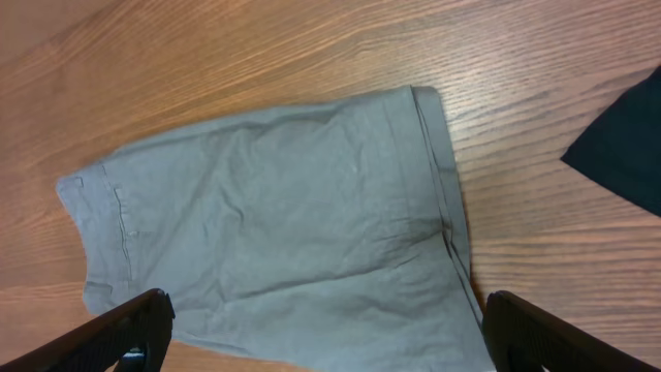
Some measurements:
Q: Estimate the distance from the camera to the spot at (368, 224). Answer in centimetres.
A: Roughly 33.9 centimetres.
Q: The spot at (533, 19) closer than 70 centimetres to the lens? Return a boolean.
A: True
Q: Between the spot at (344, 54) and the spot at (563, 183), which is at greater depth?
A: The spot at (344, 54) is the more distant one.
Q: Please tell me the depth of the spot at (599, 152) as seen from the camera. Answer in centimetres.
A: The spot at (599, 152) sits about 27.2 centimetres away.
Q: Could you estimate how far the spot at (507, 114) is from the camera (centimetres)?
A: 29.7 centimetres or so.
Q: How much distance separates the camera from the spot at (450, 204) (centimetres)?
A: Looks like 31.7 centimetres.
Q: The spot at (507, 114) to the spot at (344, 54), how far (centimetres)?
A: Just about 16.7 centimetres.
